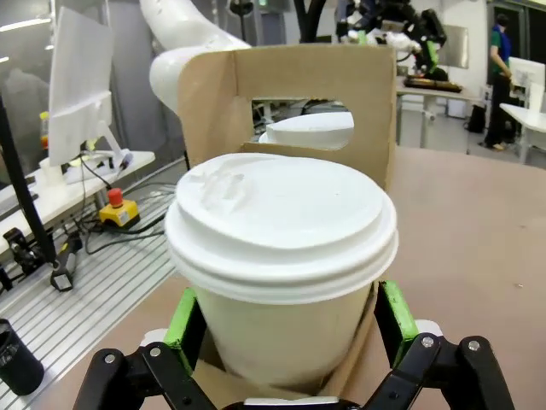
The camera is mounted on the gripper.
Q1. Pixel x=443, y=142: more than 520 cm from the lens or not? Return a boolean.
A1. false

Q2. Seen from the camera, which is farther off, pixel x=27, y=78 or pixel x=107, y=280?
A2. pixel x=27, y=78

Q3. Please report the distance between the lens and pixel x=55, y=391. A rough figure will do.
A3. 20 cm

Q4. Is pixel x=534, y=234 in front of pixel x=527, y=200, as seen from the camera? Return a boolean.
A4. true

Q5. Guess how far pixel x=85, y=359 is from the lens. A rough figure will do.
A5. 24 cm

